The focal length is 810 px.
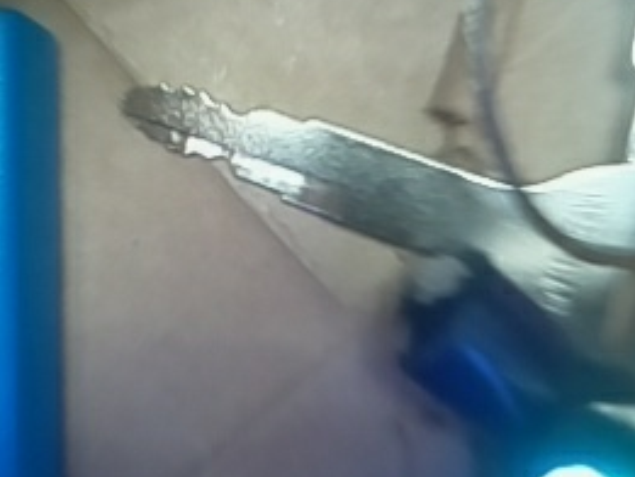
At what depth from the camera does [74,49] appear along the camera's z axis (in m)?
0.095

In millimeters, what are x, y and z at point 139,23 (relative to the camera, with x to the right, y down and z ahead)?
(-21, -27, 96)

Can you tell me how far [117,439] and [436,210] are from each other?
0.149 feet

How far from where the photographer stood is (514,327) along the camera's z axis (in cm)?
9.2

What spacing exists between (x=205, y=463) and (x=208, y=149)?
0.120 feet

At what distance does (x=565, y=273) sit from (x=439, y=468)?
0.084ft

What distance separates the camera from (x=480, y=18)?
3.74 inches

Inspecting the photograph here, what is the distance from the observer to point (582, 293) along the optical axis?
0.094 meters

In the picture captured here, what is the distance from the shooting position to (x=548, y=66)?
0.095 metres

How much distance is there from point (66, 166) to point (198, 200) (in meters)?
0.017

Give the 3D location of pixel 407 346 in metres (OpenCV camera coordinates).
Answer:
(0.010, 0.012, 0.093)

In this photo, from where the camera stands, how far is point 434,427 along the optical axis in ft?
0.304

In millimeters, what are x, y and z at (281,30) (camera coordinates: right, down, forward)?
(-4, -25, 95)

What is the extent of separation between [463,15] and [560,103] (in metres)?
0.015

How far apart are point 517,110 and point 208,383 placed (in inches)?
1.84

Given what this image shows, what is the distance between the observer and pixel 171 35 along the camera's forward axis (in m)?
0.096

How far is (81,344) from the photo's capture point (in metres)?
0.094

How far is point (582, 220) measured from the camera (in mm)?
94
